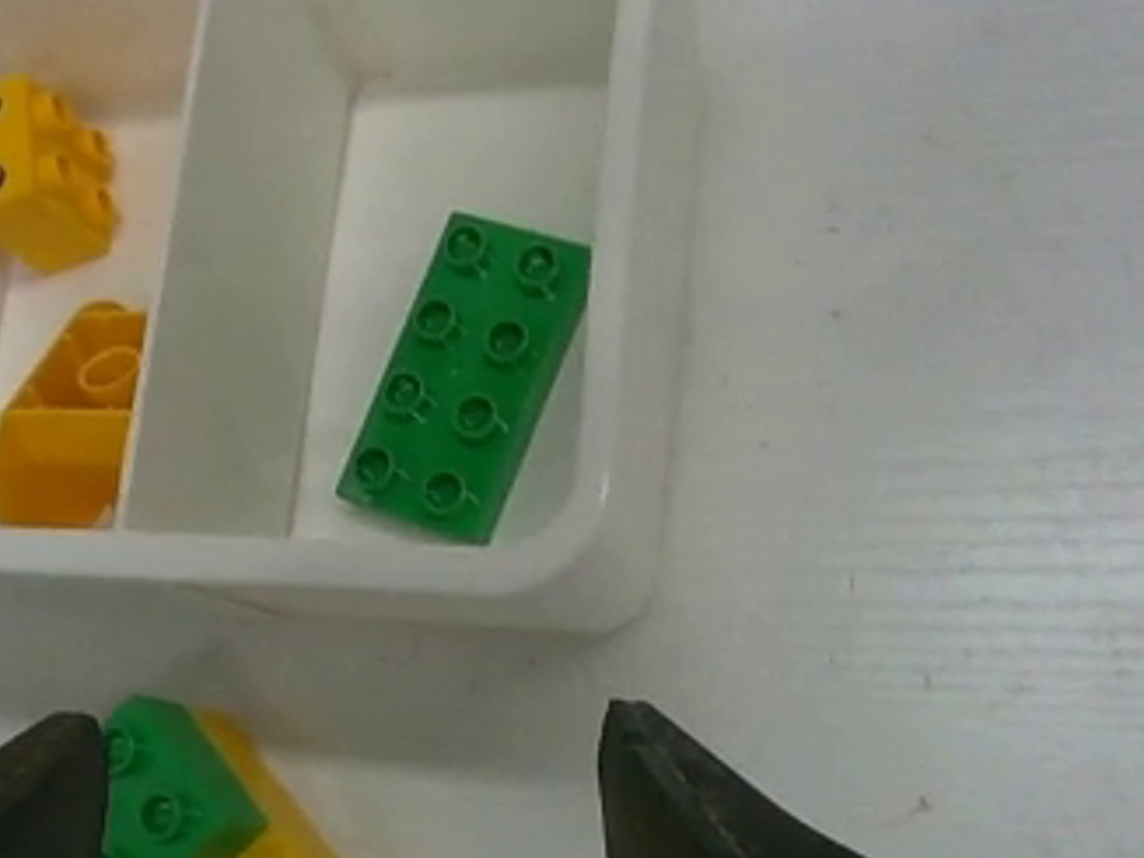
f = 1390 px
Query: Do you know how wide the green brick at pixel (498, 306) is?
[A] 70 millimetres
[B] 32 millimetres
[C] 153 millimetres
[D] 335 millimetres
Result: B
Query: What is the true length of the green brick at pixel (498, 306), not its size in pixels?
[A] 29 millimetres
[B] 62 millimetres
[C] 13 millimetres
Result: B
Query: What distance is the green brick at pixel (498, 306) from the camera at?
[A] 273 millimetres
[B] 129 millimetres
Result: A
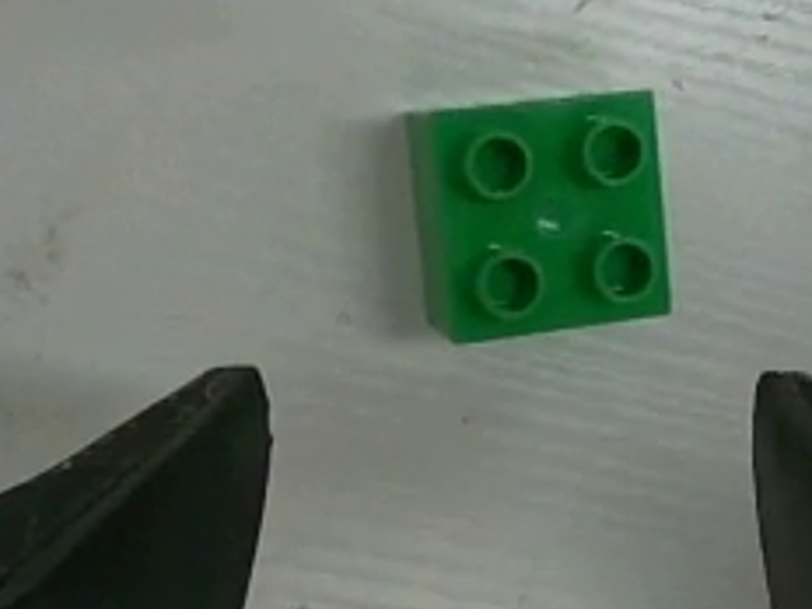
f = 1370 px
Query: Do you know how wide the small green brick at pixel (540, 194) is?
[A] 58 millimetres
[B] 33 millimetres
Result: B
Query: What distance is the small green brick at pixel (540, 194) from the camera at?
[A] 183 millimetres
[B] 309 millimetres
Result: A
